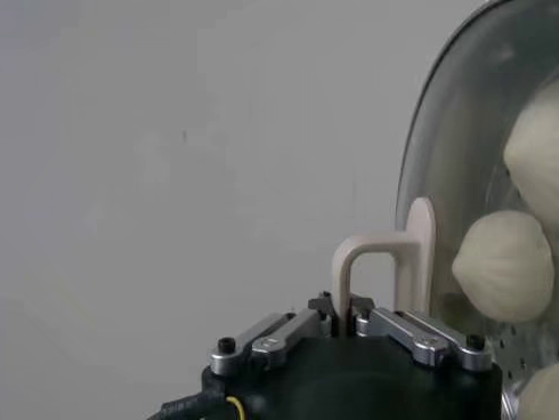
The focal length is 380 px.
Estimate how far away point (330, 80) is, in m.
0.49
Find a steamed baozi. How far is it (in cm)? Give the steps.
Pixel: (502, 263)
Edges: (481, 218), (531, 318)
Size in pixels = √((531 - 481)² + (318 - 218)²) = 112 px
Physical size ≈ 7.2 cm
Distance from the camera = focal length × physical size / size in pixels = 380 × 7.2 / 112 = 24.4 cm
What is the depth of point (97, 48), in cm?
47.2
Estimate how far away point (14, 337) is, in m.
0.48
